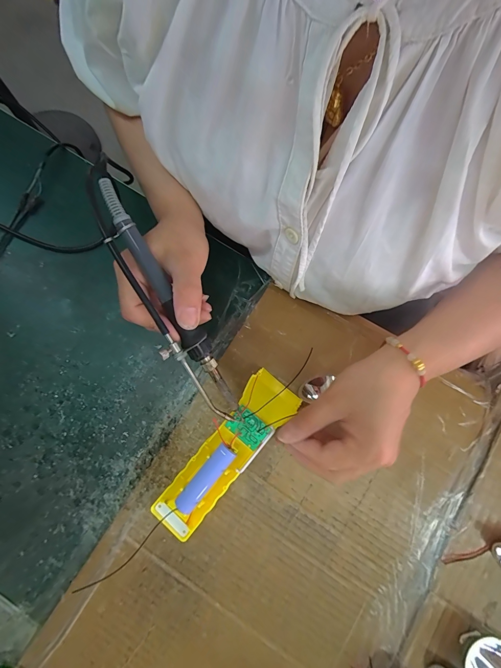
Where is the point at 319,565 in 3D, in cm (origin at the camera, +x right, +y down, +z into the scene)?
(6.2, 20.9, 27.6)

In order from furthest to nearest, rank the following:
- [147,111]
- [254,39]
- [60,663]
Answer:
[60,663] → [147,111] → [254,39]

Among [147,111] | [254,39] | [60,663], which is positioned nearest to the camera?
[254,39]

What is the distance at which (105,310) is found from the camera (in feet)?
1.05

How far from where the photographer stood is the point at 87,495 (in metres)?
0.28

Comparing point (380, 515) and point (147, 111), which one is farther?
point (380, 515)

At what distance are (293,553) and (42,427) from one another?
0.859ft

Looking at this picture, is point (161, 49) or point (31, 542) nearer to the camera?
point (161, 49)

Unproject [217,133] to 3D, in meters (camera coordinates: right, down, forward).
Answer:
(-0.022, -0.133, 0.203)

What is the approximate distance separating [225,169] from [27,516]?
340mm

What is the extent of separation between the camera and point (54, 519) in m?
0.28

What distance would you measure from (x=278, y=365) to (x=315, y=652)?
24.7cm

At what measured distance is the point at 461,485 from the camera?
0.28m

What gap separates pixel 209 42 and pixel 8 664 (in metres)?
0.47

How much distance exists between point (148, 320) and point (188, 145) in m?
0.13

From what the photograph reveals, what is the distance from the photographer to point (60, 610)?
0.26 metres

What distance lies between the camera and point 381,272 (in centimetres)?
23.2

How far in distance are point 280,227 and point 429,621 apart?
0.35 metres

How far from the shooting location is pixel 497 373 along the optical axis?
0.30m

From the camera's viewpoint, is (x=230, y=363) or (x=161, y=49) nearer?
(x=161, y=49)

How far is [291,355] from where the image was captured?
31.6cm

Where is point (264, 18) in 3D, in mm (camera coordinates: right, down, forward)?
(7, -159, 154)

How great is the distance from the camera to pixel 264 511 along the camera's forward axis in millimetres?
284
